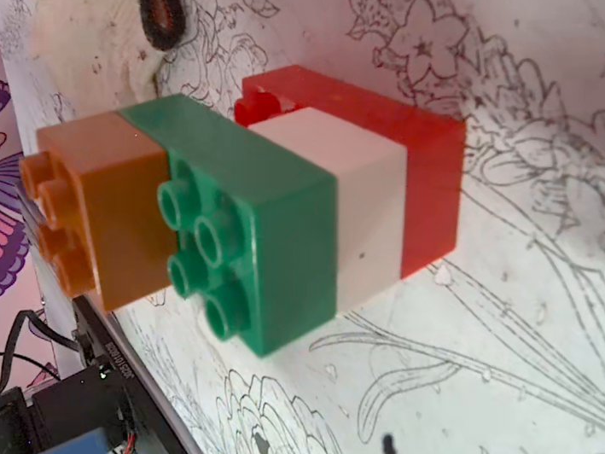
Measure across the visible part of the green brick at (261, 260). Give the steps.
Physical size ≈ 4.9 cm
Edges: (218, 115), (286, 341)
Size in the image = √((286 − 218)² + (341 − 115)²) = 236 px
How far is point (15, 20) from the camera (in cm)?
45.4
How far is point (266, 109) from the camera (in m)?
0.155
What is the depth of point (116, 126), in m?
0.132
